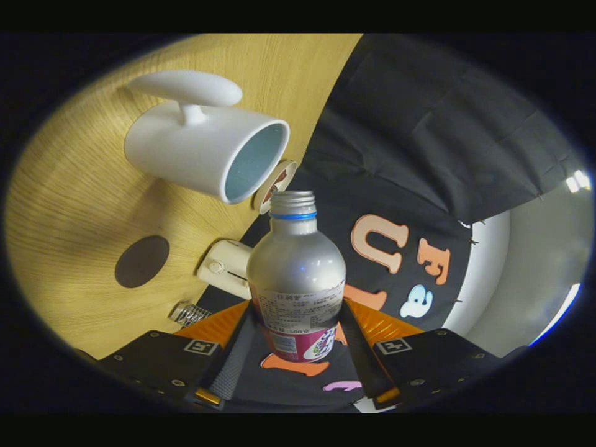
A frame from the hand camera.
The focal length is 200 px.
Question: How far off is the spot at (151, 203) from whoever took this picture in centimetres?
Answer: 18.4 cm.

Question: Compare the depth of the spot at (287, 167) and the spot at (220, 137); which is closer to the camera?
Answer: The spot at (220, 137).

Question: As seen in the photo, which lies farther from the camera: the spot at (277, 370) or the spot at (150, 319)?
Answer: The spot at (277, 370).

